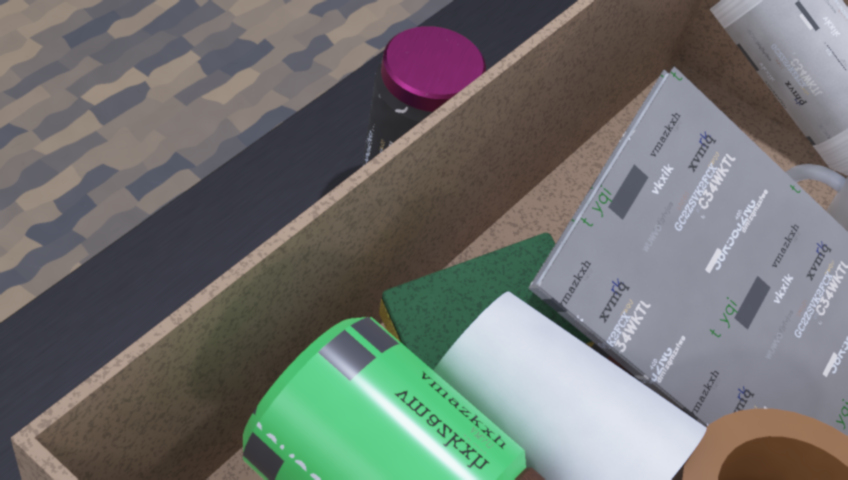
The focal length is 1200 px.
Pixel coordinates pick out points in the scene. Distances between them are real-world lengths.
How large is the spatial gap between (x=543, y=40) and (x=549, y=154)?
15.0 centimetres

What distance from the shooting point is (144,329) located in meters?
0.712

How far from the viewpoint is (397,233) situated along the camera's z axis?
663 millimetres

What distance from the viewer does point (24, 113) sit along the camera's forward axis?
1.706 meters

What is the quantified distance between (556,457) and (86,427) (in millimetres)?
204

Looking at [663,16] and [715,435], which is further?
[663,16]

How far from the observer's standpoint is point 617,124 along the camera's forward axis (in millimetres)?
872

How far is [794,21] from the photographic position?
0.704m

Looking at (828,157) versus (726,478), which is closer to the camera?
(726,478)

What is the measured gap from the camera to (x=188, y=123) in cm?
173.8

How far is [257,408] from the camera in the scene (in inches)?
19.87

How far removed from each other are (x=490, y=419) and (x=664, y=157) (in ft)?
0.556

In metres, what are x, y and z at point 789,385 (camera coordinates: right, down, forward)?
(0.195, 0.078, 0.640)

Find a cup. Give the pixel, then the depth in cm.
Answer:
(565,400), 53.6 cm

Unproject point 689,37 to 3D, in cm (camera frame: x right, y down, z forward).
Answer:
(20.1, -15.3, 90.5)

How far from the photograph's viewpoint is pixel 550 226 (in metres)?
0.802

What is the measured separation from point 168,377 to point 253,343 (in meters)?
0.063

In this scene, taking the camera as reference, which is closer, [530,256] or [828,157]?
[530,256]
